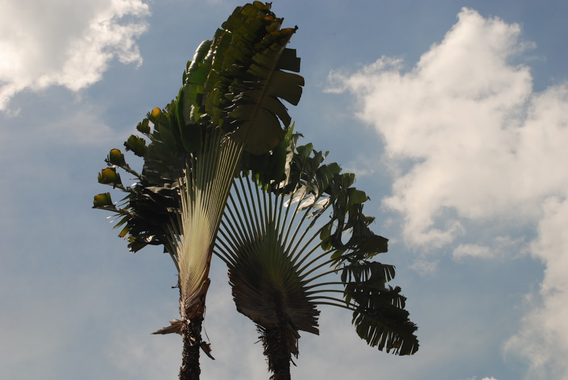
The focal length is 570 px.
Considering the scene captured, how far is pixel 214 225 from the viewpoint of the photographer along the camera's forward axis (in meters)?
9.31

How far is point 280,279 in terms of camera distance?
10289 mm

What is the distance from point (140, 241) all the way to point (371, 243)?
15.6 ft

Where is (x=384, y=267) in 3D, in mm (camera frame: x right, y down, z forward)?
(2071, 1599, 11617)

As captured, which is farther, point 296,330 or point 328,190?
point 328,190

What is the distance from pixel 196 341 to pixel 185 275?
43.2 inches

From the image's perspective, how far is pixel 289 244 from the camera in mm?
10633

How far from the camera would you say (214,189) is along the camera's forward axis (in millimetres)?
9672

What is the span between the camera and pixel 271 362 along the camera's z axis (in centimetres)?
963

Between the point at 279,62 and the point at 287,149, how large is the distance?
3583 millimetres

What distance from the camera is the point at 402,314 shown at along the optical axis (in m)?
11.0

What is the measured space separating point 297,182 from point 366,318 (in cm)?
316

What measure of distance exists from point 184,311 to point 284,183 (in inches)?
165

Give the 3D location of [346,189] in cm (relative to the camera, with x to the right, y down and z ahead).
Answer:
(128, -1, 1154)

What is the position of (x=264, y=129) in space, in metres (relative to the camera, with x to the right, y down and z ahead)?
(-0.35, -1.08, 10.08)

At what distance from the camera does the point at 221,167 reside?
9906mm

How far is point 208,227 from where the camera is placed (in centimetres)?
930

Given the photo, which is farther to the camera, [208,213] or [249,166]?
[249,166]

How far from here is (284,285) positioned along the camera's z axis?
10305 millimetres

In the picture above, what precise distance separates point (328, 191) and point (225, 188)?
337cm

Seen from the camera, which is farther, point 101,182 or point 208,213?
point 101,182
